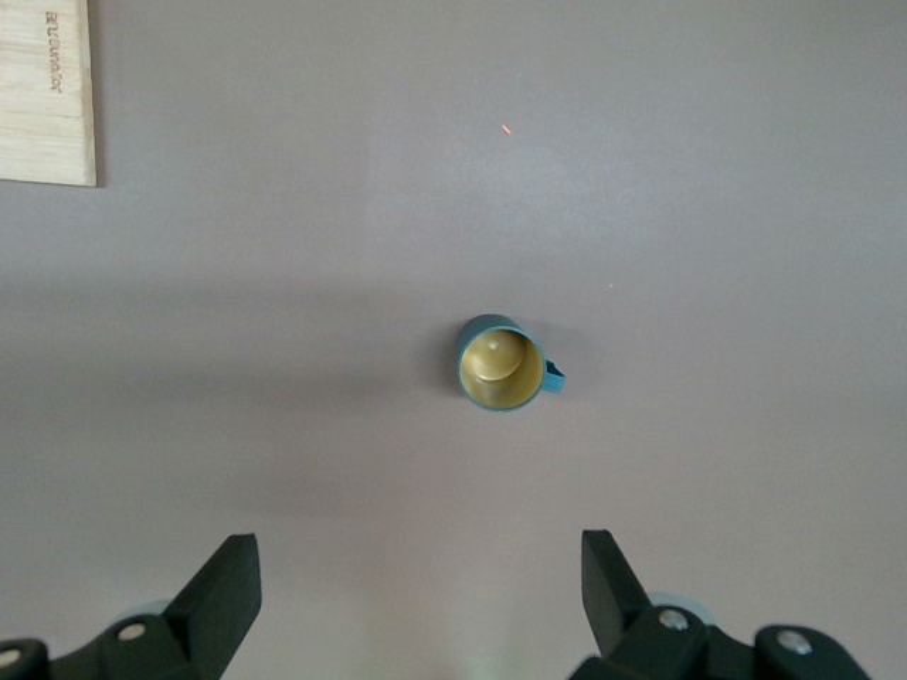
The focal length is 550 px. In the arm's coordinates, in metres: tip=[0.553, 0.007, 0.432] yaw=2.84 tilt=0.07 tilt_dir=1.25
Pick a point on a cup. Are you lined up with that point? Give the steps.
Cup: pixel (505, 369)
Going straight down, the gripper lands at: (443, 325)
Gap right in the picture: about 0.066 m
Gap up in the picture: about -0.046 m
Picture right, in the arm's axes = (cos(yaw), sin(yaw)) = (cos(2.84), sin(2.84)) = (-0.955, 0.297)
Picture up, in the arm's axes = (-sin(yaw), cos(yaw)) = (-0.297, -0.955)
Move = gap right * picture right + gap up * picture up = 0.066 * (-0.955, 0.297) + (-0.046) * (-0.297, -0.955) = (-0.049, 0.064) m
Target = tip + move = (0.553, 0.007) + (-0.049, 0.064) = (0.504, 0.071) m
Length of the move = sqrt((-0.049)^2 + 0.064^2) = 0.081 m
Lined up (within 0.02 m)? 0.081 >= 0.02, so no
